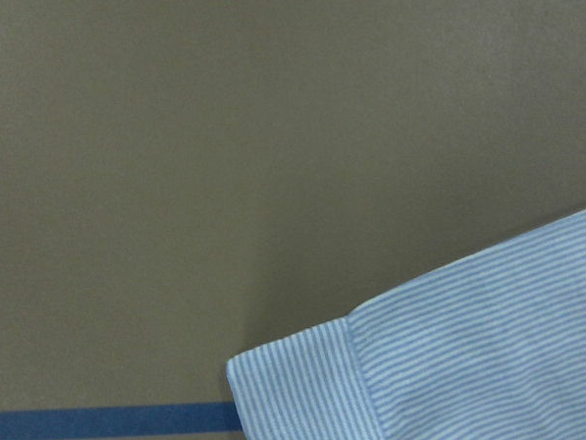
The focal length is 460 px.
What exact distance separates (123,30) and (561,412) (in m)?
0.202

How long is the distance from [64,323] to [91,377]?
0.77 inches

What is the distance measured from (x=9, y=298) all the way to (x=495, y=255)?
164 millimetres

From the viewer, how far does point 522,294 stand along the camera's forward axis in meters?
0.165

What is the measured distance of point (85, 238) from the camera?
14.7 centimetres

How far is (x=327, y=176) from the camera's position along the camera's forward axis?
0.521 feet

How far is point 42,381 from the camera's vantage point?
0.471 feet

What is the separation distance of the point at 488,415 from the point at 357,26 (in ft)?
0.471

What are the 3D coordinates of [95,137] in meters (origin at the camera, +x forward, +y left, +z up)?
(0.149, 0.064, 0.027)

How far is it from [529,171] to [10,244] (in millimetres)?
181

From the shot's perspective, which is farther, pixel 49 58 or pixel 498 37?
pixel 498 37

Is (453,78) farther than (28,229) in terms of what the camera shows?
Yes

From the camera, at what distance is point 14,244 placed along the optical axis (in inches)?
5.66

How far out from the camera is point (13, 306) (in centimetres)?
14.3

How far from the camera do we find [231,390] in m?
0.152

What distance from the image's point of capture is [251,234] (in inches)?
6.08

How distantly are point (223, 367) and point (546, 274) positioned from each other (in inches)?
4.71

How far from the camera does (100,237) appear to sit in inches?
5.81

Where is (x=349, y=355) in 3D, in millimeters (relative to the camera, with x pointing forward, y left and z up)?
(154, -19, -46)

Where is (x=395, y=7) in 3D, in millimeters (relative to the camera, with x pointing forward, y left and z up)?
(164, -36, 76)
